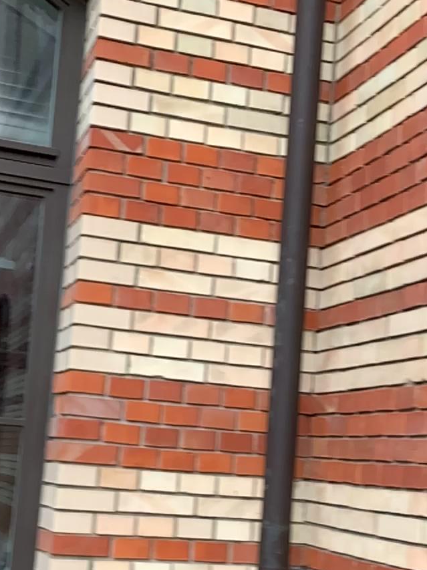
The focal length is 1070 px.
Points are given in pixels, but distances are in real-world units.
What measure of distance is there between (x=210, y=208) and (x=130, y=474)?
0.89m

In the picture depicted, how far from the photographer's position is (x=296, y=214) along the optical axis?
11.3 feet

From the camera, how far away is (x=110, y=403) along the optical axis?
333cm

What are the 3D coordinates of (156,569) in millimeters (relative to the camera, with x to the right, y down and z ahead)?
(-180, 889, 3285)

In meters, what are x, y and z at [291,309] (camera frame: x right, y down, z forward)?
(0.25, 0.08, 3.36)

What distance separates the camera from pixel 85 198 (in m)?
3.41

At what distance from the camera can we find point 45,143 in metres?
3.65

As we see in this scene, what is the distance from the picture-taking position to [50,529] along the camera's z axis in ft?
10.5

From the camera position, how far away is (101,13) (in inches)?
138

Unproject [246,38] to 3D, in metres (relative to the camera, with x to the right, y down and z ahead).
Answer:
(0.11, -0.82, 3.62)

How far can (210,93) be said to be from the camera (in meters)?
3.54

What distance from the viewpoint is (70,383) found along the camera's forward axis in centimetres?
331

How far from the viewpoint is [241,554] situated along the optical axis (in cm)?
335
